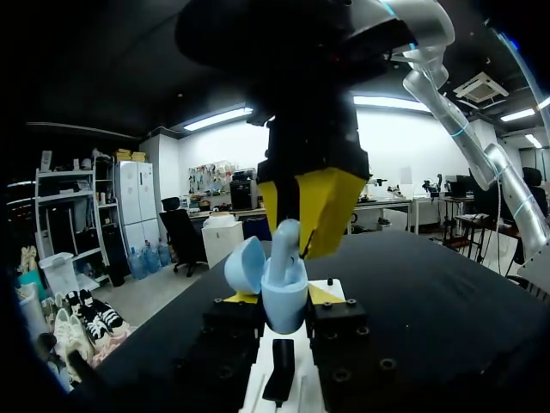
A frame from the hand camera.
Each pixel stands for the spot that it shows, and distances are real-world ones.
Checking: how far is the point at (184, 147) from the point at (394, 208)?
422.5 cm.
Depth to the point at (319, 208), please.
6.6 cm.
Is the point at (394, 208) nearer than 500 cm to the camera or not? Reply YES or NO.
YES.
